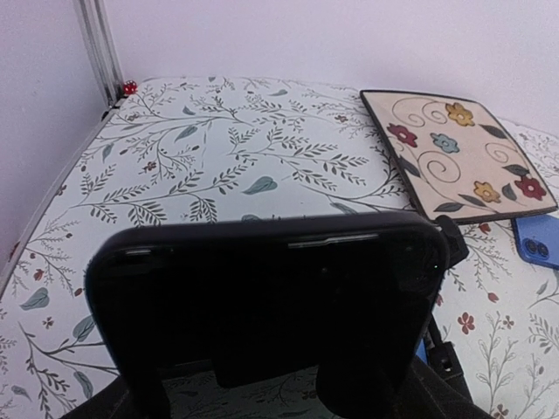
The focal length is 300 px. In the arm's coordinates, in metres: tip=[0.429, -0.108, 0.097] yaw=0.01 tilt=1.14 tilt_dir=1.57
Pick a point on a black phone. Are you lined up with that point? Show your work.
Black phone: at (263, 300)
Going straight down, the gripper lands at: (277, 355)
Offset right in the image ≈ -0.004 m
Offset up in the image ≈ 0.001 m
Image right, in the arm's axes = (cos(yaw), sin(yaw)) = (cos(0.01), sin(0.01)) = (1.000, 0.010)
Image up, in the arm's axes = (-sin(yaw), cos(yaw)) = (-0.010, 1.000)
Move = offset right · image right + offset up · image up = -0.004 · (1.000, 0.010) + 0.001 · (-0.010, 1.000) = (-0.004, 0.001) m
New position = tip + move = (0.429, -0.108) + (-0.004, 0.001) = (0.425, -0.107) m
Length of the move = √((-0.004)² + 0.001²) = 0.004 m
Lined up (within 0.02 m)? 0.004 < 0.02, so yes
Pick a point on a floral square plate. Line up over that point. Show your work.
Floral square plate: at (465, 170)
Going straight down, the gripper lands at: (277, 355)
Offset right in the image ≈ 0.205 m
Offset up in the image ≈ 0.187 m
Image right, in the arm's axes = (cos(yaw), sin(yaw)) = (cos(0.01), sin(0.01)) = (1.000, 0.010)
Image up, in the arm's axes = (-sin(yaw), cos(yaw)) = (-0.010, 1.000)
Move = offset right · image right + offset up · image up = 0.205 · (1.000, 0.010) + 0.187 · (-0.010, 1.000) = (0.203, 0.189) m
New position = tip + move = (0.429, -0.108) + (0.203, 0.189) = (0.632, 0.081) m
Length of the move = √(0.203² + 0.189²) = 0.277 m
Lined up to begin with (within 0.02 m)? 0.277 ≥ 0.02, so no
